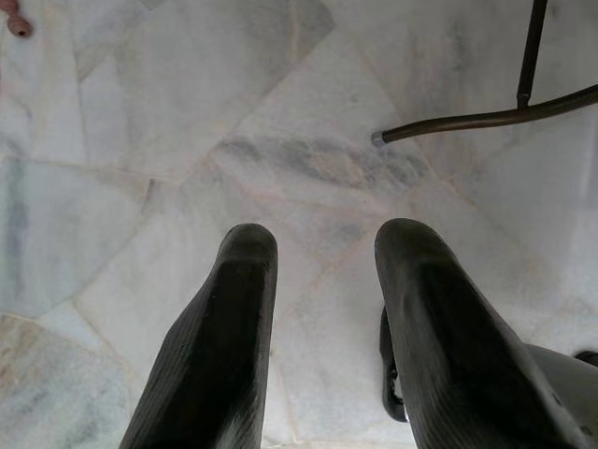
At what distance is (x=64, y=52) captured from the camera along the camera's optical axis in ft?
2.56

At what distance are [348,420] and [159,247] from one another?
1.420 feet

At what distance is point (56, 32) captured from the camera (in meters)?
0.80

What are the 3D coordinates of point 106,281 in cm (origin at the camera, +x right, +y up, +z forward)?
(-34.4, -11.1, 67.7)

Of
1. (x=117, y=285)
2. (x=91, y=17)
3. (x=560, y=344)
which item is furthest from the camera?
(x=91, y=17)

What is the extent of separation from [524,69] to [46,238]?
82.8cm

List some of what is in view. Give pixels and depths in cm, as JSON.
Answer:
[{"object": "pale stone floor", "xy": [141, 140], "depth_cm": 71.3}, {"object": "dark metal table leg", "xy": [486, 116], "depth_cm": 51.2}]

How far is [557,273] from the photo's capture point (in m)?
0.60

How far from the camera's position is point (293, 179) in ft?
2.18

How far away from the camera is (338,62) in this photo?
68.4cm

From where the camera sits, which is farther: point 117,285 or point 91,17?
point 91,17

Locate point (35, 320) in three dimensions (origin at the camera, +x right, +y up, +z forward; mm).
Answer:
(-474, -182, 680)

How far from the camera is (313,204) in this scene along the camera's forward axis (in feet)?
2.15

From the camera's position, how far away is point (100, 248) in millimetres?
688

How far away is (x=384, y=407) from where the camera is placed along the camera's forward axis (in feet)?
1.96

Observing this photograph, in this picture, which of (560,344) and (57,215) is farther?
(57,215)

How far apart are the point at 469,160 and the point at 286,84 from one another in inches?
13.60

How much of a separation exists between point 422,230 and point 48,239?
785mm
